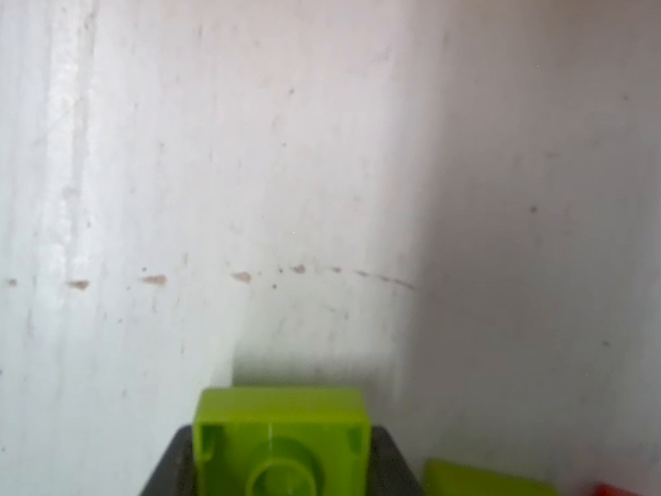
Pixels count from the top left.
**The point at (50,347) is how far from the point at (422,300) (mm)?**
Best guess: 81 millimeters.

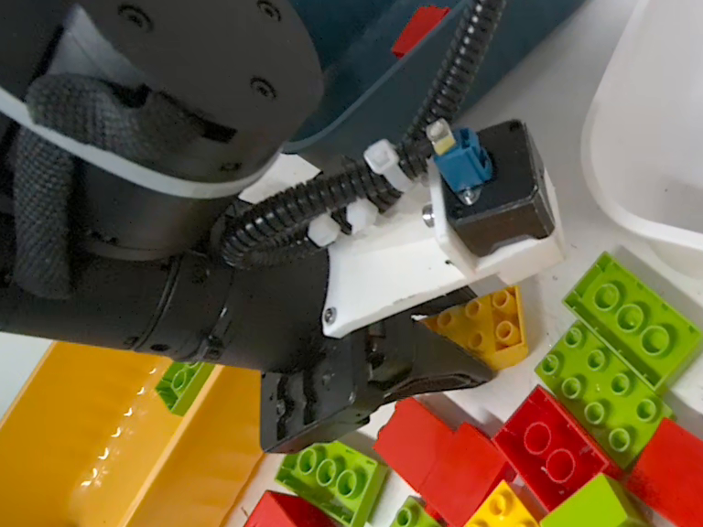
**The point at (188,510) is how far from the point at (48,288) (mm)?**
Best guess: 210 millimeters.

